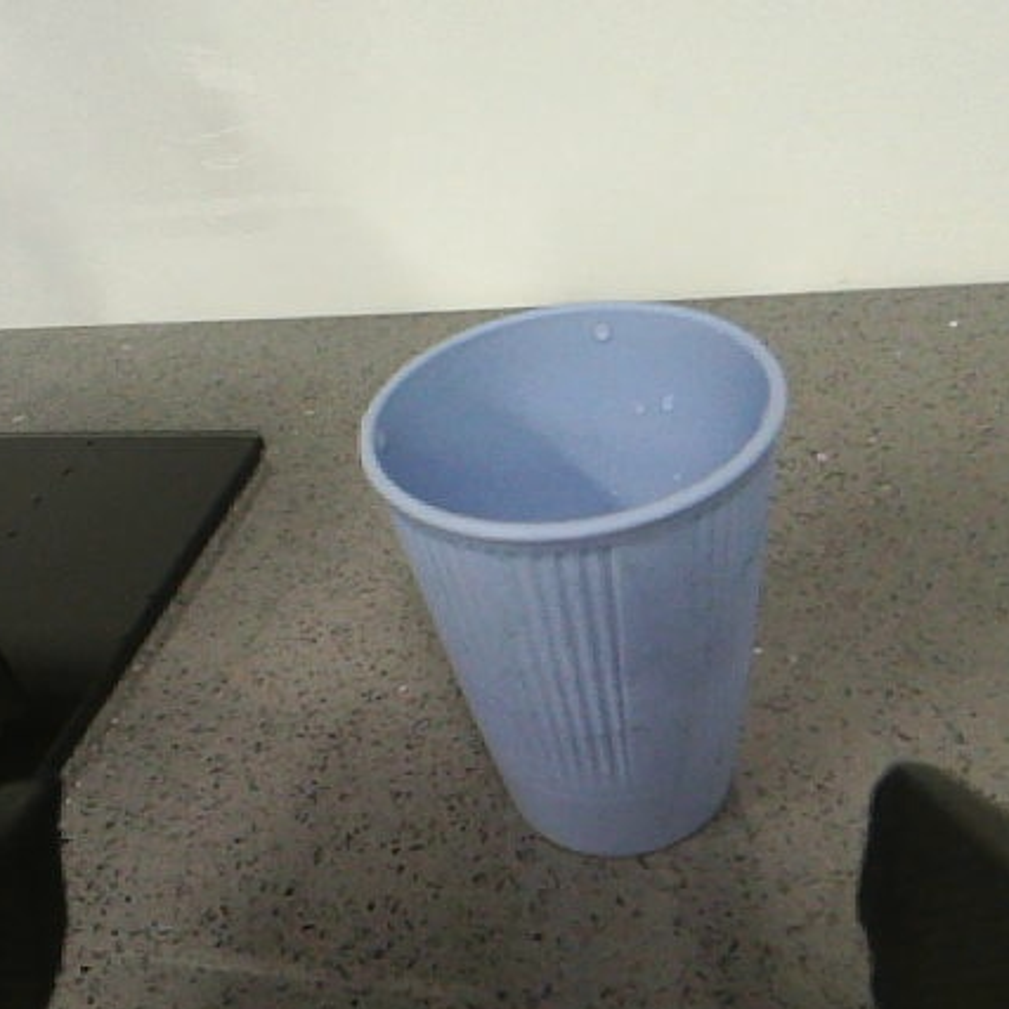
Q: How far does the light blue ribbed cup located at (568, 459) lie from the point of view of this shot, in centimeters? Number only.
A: 26.7
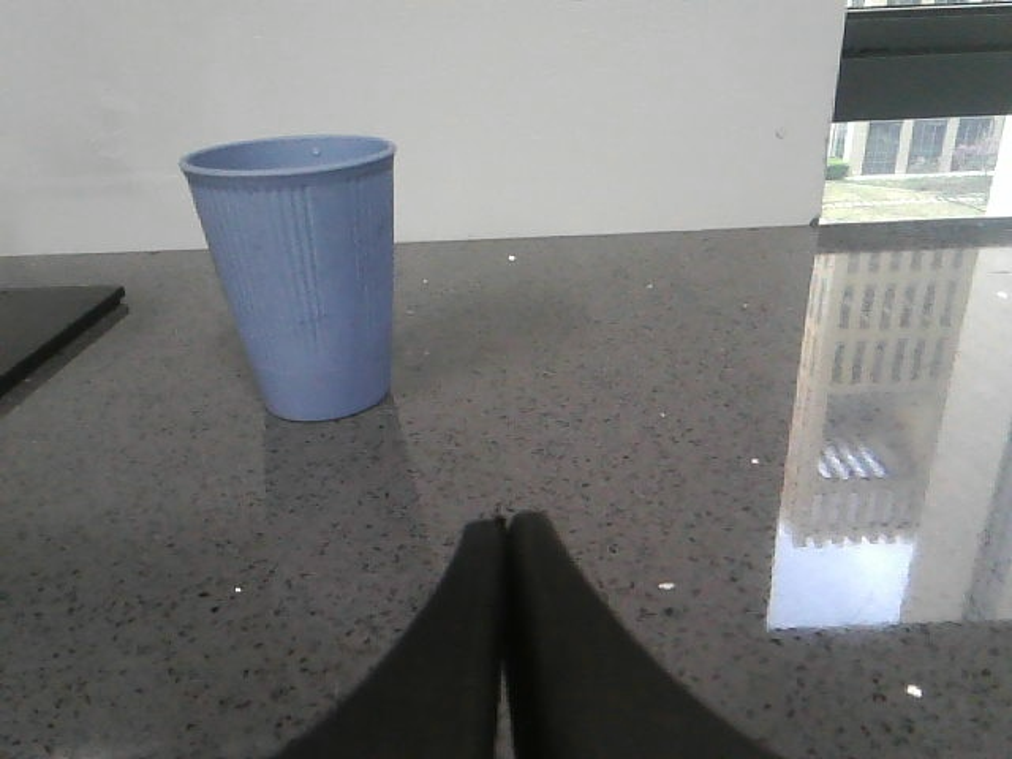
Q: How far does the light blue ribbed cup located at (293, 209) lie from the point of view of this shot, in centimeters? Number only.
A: 27.6
